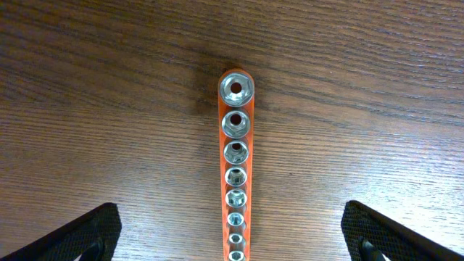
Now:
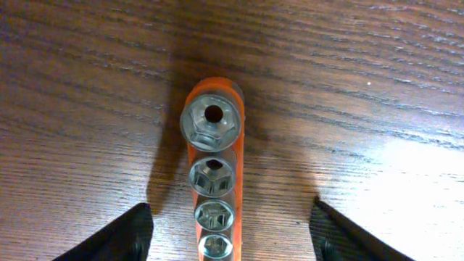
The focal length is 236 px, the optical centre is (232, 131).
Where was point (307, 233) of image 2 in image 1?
[297, 183]
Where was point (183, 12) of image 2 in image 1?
[217, 29]
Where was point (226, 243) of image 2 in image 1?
[243, 175]
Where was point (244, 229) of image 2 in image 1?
[253, 179]
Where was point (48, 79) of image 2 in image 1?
[129, 70]
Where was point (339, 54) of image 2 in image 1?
[311, 54]
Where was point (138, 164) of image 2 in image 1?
[180, 129]
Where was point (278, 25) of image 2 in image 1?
[273, 36]
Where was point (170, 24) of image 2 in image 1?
[209, 36]
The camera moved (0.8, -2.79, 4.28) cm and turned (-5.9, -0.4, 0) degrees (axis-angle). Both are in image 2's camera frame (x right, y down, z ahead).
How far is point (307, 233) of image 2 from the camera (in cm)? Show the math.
Match in image 1: (297, 183)
Lens distortion: small
With the camera's turn undone = (297, 183) rotated by (5.9, 0.4, 0) degrees = (298, 158)
Parallax in y = 158 - 233 = -75 px
Pixels from centre = 158 - 131 = 27 px
Depth = (focal length × move down - pixels from centre × move ahead) / parallax = (236 × (-2.79) - 27 × 4.28) / (-75) = (-658.44 - 115.56) / (-75) = -774 / (-75) = 10.3 cm
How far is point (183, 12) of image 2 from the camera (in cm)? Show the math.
Match in image 1: (217, 29)
Lens distortion: small
With the camera's turn undone = (217, 29) rotated by (5.9, 0.4, 0) degrees = (218, -1)
Parallax in x = 218 - 183 = 35 px
Pixels from centre = 218 - 232 = -14 px
Depth = (focal length × move right - pixels from centre × move ahead) / parallax = (236 × 0.8 - (-14) × 4.28) / 35 = (188.8 - (-59.92)) / 35 = 248.72 / 35 = 7.1 cm
